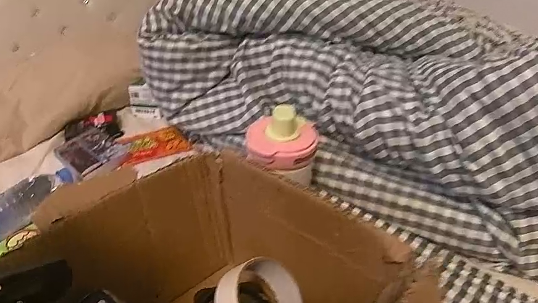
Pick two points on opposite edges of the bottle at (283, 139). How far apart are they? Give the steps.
Physical span ≈ 8.5 cm
Edge pixels: (251, 124), (315, 154)
Span in the image = √((315 - 251)² + (154 - 124)²) = 71 px
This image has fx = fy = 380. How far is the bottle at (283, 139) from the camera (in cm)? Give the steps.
Depth = focal length × physical span / span in the image = 380 × 8.5 / 71 = 45.5 cm
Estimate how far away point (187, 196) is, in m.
0.36
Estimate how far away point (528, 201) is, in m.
0.37
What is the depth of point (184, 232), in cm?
37.5
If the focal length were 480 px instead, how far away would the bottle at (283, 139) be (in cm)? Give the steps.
Depth = focal length × physical span / span in the image = 480 × 8.5 / 71 = 57.5 cm
